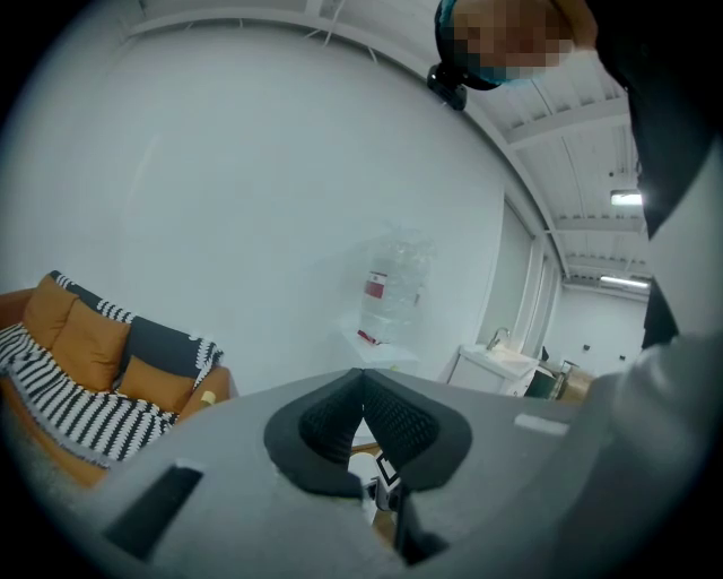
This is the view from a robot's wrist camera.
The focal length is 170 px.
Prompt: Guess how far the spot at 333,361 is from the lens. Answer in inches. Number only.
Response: 33.2

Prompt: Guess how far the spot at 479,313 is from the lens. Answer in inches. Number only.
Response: 53.4

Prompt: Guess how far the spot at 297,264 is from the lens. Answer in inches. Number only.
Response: 29.7

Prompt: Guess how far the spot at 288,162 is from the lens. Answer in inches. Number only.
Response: 26.2

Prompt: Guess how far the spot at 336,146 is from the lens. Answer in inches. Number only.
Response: 28.8

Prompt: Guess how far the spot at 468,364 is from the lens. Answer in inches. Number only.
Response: 47.0

